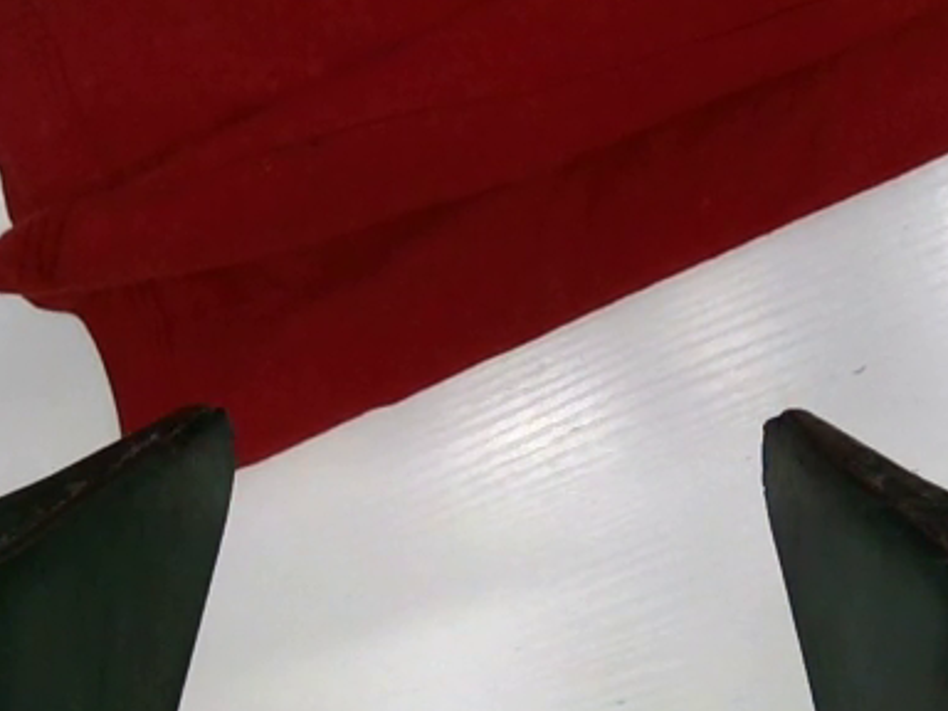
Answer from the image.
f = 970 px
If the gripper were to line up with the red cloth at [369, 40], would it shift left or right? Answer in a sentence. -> In the photo, the red cloth at [369, 40] is found to the left of the gripper.
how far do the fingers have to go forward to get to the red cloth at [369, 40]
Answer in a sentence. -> Along the gripper's pointing direction, the red cloth at [369, 40] lies ahead of the fingertips by 12.4 cm.
